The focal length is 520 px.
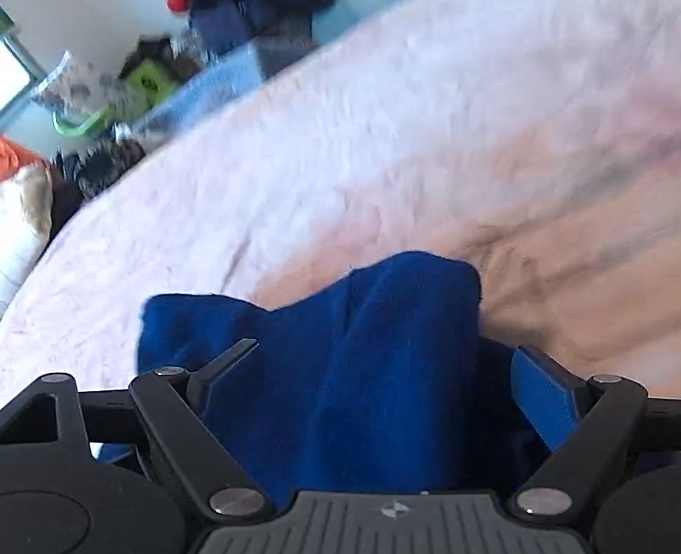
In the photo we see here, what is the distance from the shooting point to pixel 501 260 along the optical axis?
20.8 cm

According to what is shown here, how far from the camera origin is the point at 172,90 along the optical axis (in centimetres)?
234.4

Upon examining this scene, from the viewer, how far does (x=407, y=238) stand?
0.260 meters

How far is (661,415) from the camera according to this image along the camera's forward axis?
3.08 inches

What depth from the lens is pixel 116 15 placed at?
2.508 metres

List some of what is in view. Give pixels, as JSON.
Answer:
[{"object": "blue garment", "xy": [371, 361]}]

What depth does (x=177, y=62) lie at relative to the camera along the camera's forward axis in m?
2.525

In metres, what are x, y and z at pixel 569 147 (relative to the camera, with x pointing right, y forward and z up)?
(0.105, 0.221, 0.059)

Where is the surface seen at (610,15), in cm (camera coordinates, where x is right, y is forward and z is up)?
(16.3, 26.1, 15.9)

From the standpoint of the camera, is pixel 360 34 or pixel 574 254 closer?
pixel 574 254

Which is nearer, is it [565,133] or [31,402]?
[31,402]

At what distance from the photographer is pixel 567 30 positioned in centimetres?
28.0

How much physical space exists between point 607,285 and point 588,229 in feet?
0.098

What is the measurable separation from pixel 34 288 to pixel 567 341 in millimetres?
825

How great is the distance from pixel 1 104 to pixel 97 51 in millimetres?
669

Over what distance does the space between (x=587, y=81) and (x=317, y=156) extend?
21.2 centimetres

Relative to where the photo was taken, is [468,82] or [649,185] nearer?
[649,185]

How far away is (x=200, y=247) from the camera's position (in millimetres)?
421
